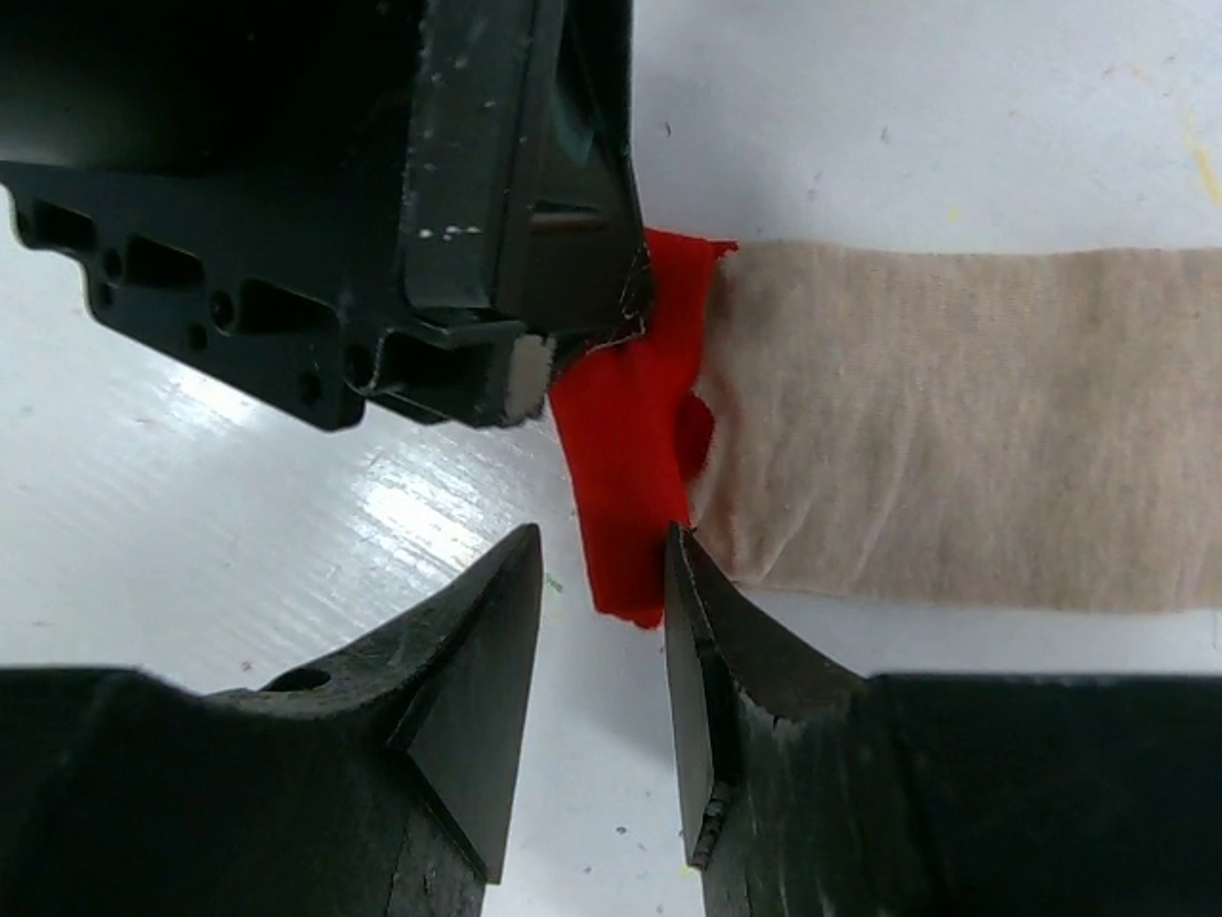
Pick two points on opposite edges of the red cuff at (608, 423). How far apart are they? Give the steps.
Actual size: about 3.5 cm
Opposite edges: (555, 418), (709, 435)
Apparent size = sqrt((709 - 555)^2 + (435 - 418)^2) = 155 px
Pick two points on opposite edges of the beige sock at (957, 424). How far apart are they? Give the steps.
Actual size: about 8.0 cm
Opposite edges: (954, 602), (960, 256)
Apparent size = sqrt((960 - 954)^2 + (602 - 256)^2) = 346 px
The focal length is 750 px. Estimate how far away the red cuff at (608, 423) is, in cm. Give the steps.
Distance from the camera = focal length * actual size / apparent size = 750 * 3.5 / 155 = 16.9 cm
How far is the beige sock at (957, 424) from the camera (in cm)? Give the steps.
Distance from the camera = focal length * actual size / apparent size = 750 * 8.0 / 346 = 17.3 cm
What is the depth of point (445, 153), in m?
0.061
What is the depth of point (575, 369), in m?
0.161
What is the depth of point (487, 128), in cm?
6.4
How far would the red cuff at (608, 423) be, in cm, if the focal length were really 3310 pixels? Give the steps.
Distance from the camera = focal length * actual size / apparent size = 3310 * 3.5 / 155 = 74.7 cm
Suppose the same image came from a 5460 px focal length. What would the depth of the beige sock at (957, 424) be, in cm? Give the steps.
Distance from the camera = focal length * actual size / apparent size = 5460 * 8.0 / 346 = 126.2 cm
